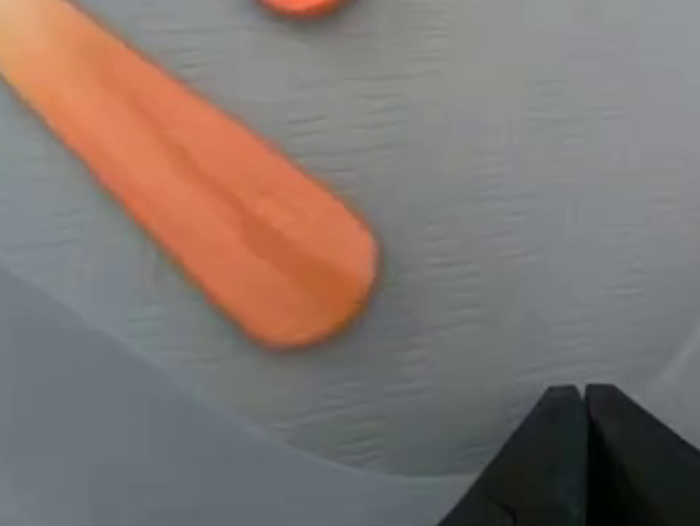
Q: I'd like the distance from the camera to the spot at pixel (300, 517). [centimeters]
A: Measured from the camera, the spot at pixel (300, 517) is 11.4 cm away.
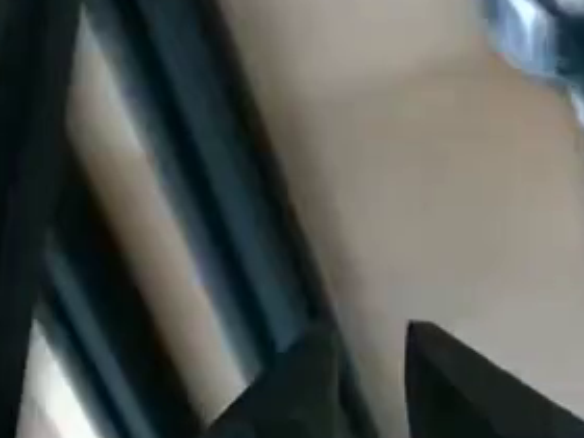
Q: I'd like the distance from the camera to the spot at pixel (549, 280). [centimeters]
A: Measured from the camera, the spot at pixel (549, 280) is 16.1 cm away.
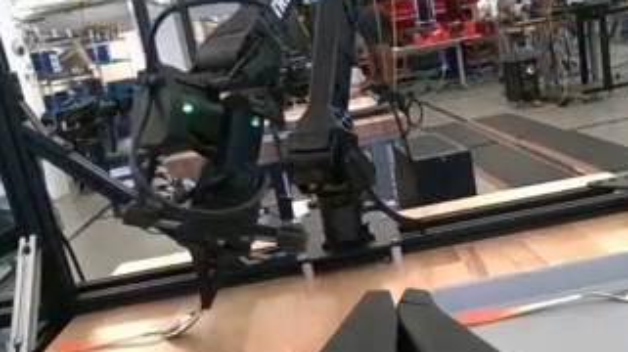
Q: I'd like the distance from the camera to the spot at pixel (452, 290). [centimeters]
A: Measured from the camera, the spot at pixel (452, 290) is 57.7 cm away.
